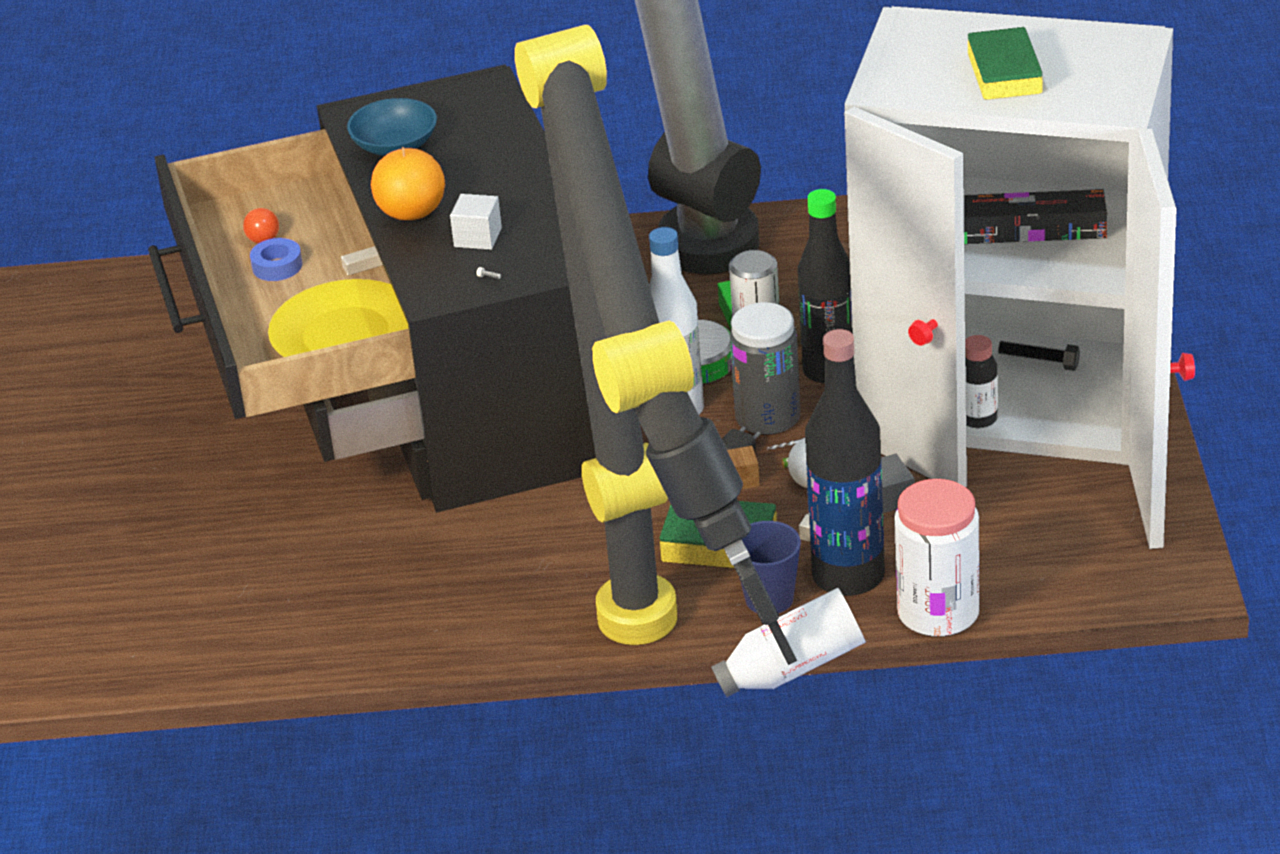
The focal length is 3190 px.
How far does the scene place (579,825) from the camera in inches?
169.11

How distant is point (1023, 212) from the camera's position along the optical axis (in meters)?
3.361

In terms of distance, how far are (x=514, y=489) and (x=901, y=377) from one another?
437 mm

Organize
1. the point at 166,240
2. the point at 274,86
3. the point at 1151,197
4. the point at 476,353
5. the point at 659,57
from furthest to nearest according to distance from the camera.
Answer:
1. the point at 274,86
2. the point at 166,240
3. the point at 659,57
4. the point at 476,353
5. the point at 1151,197

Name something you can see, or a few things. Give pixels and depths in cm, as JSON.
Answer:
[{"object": "sponge", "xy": [1004, 63], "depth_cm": 322.7}, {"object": "box", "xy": [1035, 216], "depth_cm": 335.7}]

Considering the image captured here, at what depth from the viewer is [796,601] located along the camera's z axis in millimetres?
3284

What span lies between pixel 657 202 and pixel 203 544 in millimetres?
2171

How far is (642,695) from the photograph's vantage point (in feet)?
14.734

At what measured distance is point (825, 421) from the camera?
3.170m

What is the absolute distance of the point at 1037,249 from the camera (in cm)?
336.6

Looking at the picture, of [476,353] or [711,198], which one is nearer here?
[476,353]

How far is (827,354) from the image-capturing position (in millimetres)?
3132

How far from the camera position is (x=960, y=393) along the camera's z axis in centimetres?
332.5

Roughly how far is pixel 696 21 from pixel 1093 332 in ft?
1.849

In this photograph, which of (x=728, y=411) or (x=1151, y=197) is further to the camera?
(x=728, y=411)

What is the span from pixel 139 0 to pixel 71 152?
0.537 m

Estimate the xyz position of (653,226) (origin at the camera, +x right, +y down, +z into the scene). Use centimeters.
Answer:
(1.6, -24.2, 384.7)

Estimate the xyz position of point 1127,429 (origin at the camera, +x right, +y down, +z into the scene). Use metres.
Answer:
(0.519, 0.003, 3.393)
